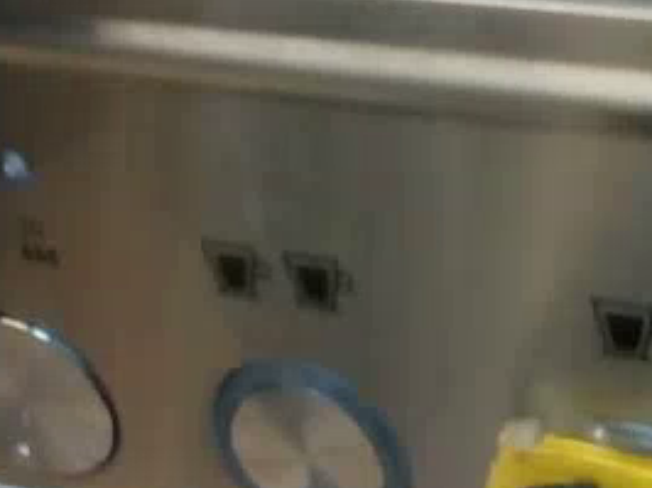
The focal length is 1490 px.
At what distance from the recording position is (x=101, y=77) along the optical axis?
0.389ft

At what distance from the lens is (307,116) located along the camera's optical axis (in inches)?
4.40

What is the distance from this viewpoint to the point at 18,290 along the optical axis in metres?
0.137

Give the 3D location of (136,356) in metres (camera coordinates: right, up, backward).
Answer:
(-0.017, -0.010, -0.137)

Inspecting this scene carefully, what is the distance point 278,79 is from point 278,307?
0.023m

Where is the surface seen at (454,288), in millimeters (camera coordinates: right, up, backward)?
(10, -3, -115)

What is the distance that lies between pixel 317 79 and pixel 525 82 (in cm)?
1.6

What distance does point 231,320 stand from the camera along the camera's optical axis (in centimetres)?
12.9

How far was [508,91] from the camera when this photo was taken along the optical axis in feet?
0.339

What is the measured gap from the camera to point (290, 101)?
112 millimetres

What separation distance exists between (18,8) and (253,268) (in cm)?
2.7

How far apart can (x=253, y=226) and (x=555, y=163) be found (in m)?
0.027

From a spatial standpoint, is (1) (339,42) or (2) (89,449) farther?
(2) (89,449)

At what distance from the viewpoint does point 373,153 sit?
111 mm

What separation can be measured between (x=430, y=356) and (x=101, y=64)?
1.34 inches

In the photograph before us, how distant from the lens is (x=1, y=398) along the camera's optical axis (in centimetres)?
14.8

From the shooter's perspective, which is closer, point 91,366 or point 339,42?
point 339,42

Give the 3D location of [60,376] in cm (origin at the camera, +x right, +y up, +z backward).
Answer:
(-2.4, -1.2, -14.1)

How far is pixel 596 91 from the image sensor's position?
10.0cm
